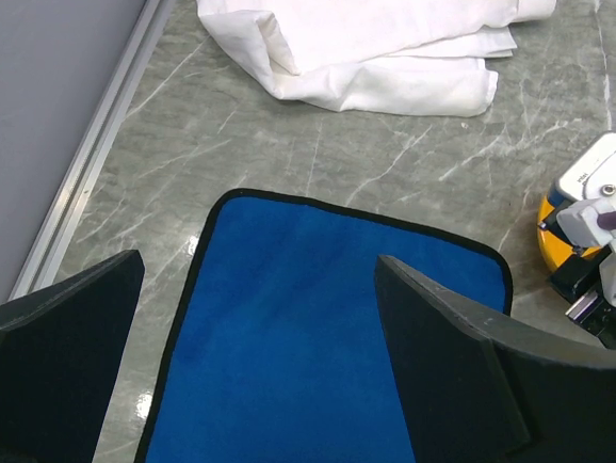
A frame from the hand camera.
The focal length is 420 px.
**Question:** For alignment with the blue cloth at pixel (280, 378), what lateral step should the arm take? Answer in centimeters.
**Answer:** 1.1 cm right

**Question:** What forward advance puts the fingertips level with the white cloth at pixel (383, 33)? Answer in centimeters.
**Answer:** 32.7 cm

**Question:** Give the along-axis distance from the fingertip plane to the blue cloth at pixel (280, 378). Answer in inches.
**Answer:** 1.3 in

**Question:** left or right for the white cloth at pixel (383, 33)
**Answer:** right

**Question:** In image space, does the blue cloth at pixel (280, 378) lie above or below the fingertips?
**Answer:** below

